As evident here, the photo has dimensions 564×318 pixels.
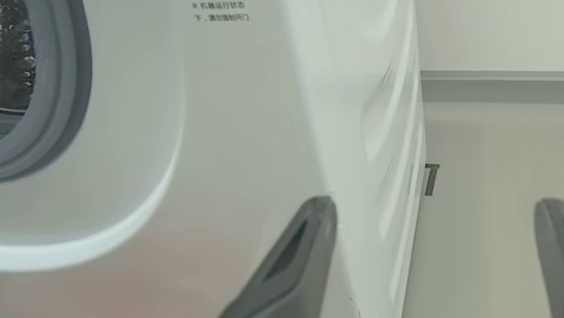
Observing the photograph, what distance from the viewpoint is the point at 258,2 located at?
277 mm

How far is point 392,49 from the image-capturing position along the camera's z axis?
563 mm

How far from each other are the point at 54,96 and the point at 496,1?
0.726 m

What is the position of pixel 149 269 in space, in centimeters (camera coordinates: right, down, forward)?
(-10.2, 8.7, 43.2)

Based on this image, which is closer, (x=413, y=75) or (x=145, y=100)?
(x=145, y=100)

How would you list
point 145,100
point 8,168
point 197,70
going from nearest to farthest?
point 197,70 < point 145,100 < point 8,168

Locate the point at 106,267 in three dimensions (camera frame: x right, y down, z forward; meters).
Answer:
(-0.137, 0.087, 0.444)

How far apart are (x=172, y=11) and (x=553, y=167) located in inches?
27.77

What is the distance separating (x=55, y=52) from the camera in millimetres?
356

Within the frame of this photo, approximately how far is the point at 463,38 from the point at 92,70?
2.338 ft

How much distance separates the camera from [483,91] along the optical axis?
104.4cm

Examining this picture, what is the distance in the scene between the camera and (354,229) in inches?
15.42

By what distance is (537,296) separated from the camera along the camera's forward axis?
0.578 meters

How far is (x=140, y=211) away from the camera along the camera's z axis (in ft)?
1.328

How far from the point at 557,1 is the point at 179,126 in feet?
2.430

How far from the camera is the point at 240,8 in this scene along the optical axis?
0.281 meters

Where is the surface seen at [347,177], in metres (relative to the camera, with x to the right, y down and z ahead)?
(0.047, 0.012, 0.375)

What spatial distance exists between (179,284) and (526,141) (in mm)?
684

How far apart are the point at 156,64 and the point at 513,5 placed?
712mm

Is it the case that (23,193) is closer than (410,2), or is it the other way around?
(23,193)

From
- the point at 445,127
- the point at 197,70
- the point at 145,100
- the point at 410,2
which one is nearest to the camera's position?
the point at 197,70

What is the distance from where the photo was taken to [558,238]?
8.7 centimetres
